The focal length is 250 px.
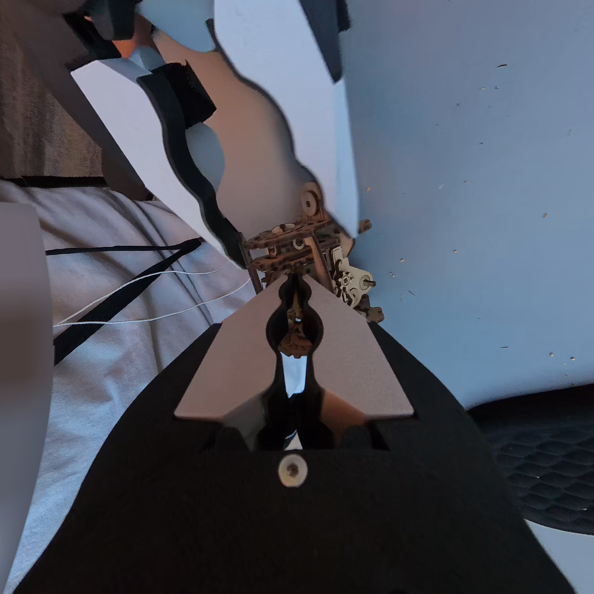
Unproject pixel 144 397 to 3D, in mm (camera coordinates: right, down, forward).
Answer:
(-42, 28, 69)

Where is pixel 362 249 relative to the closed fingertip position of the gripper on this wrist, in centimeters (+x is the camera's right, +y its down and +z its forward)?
(5.0, -2.2, 3.1)

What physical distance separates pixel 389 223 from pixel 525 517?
10.55 inches

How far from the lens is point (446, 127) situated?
13.6 centimetres

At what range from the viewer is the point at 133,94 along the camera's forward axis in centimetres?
8.9

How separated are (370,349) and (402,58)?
153 mm

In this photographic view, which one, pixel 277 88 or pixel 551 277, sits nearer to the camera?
pixel 277 88

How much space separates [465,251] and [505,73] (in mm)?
88

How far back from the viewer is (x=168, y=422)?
63mm

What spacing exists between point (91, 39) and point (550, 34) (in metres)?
0.18

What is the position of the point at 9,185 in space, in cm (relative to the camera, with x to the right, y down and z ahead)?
(-27.6, -10.7, 23.9)

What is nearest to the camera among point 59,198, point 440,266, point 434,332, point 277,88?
point 277,88

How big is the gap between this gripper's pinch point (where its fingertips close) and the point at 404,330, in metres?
0.11

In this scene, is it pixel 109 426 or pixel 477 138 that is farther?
pixel 109 426

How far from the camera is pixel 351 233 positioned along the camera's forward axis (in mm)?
123

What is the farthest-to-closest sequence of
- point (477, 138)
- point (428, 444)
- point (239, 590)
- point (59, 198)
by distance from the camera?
point (59, 198)
point (477, 138)
point (428, 444)
point (239, 590)

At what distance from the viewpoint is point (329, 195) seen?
4.11 inches

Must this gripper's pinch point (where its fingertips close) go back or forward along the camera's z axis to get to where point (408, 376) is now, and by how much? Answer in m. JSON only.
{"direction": "back", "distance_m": 0.079}

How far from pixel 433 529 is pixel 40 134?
2.13m

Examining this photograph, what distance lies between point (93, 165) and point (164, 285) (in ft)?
5.04

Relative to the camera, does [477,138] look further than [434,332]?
No

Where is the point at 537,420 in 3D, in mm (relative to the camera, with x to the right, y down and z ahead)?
(163, 83, 168)

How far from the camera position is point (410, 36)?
0.412 ft

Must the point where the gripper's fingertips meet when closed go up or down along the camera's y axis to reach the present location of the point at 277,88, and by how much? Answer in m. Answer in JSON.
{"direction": "up", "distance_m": 0.055}

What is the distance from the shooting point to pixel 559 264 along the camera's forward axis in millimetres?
141

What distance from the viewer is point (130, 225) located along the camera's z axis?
0.27 meters

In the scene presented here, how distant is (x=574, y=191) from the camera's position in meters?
0.13
